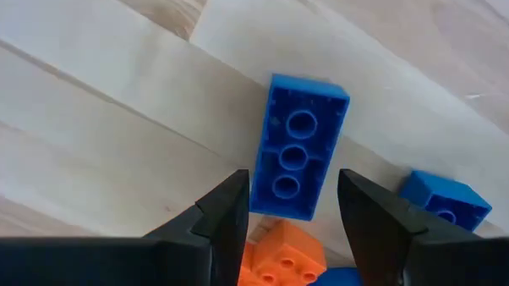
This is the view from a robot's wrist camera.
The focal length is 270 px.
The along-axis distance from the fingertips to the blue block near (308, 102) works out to 1.4 centimeters.
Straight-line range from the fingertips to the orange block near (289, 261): 6.9 centimeters.
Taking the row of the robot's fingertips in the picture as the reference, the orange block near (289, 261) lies below it.
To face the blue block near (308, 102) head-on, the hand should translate 0.7 centimeters right and 2.9 centimeters up.
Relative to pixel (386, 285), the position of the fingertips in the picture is higher.
